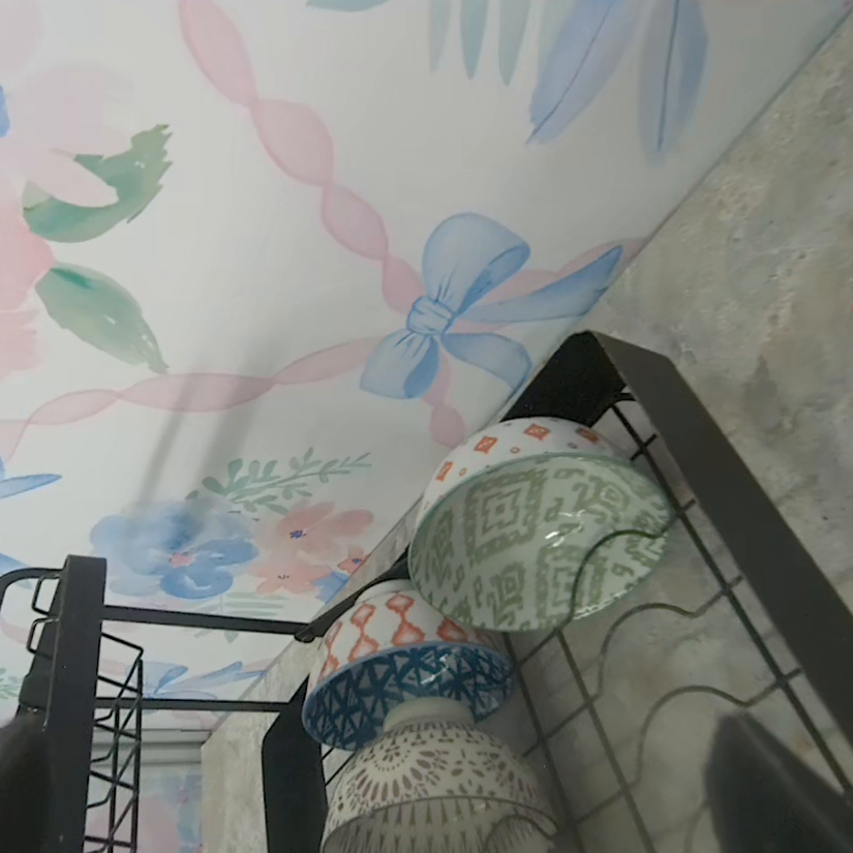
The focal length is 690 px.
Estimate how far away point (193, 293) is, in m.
0.389
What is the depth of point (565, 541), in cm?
36.4
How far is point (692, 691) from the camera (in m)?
0.285
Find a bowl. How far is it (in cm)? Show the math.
Position in the image: (401, 655)
Edges: (310, 680), (491, 636)
Span in pixels = sqrt((491 - 310)^2 + (680 - 636)^2) = 186 px
Physical span ≈ 9.4 cm
Distance from the camera = focal length * physical span / span in pixels = 690 * 9.4 / 186 = 34.9 cm
